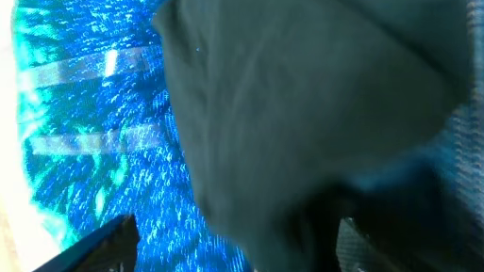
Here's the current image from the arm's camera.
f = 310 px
* **in-hand camera vertical offset from the gripper's centerline to the black cloth at pixel (296, 93):** 3.7 centimeters up
* **the glittery cloth at pixel (79, 121) depth along approach from the jaw tips:** 9.1 centimeters
* **forward gripper travel left to the black cloth at pixel (296, 93):** 2.3 centimeters
